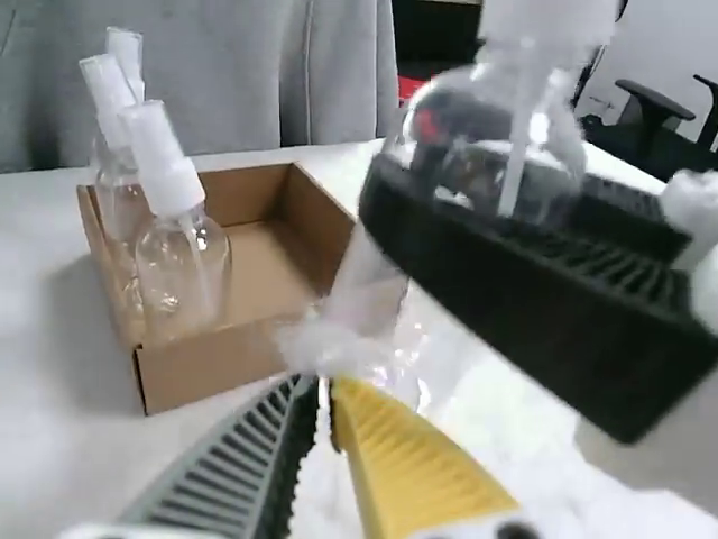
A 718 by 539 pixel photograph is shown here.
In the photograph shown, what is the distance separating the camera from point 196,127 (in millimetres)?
459

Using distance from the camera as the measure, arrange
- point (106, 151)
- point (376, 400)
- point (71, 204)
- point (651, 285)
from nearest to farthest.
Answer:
1. point (651, 285)
2. point (376, 400)
3. point (106, 151)
4. point (71, 204)

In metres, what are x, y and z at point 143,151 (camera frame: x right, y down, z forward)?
(-0.083, -0.046, 0.195)

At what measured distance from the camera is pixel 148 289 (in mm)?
238

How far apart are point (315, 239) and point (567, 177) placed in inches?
11.79

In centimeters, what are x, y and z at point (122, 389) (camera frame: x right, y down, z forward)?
(-12.7, 6.3, 27.2)

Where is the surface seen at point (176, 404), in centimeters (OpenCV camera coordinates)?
(-9.6, 7.0, 26.5)

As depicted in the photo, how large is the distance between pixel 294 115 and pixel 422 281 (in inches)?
18.29

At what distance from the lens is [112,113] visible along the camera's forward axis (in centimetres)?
23.8

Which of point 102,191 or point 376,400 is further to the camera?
point 102,191

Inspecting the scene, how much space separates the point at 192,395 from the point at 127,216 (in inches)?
4.05

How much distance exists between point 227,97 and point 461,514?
1.451 ft

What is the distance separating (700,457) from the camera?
77 millimetres

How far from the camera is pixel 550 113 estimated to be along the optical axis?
8.8 centimetres

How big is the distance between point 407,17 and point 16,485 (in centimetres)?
195.0

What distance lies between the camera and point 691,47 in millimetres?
2051

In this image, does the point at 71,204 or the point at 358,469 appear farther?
the point at 71,204

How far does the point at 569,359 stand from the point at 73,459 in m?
0.24

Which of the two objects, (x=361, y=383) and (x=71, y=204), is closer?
(x=361, y=383)

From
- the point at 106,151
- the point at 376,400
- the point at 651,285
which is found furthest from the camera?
the point at 106,151

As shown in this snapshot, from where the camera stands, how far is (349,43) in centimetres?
48.9

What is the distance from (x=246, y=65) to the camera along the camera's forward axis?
44.3 centimetres

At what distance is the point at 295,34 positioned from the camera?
46.1cm
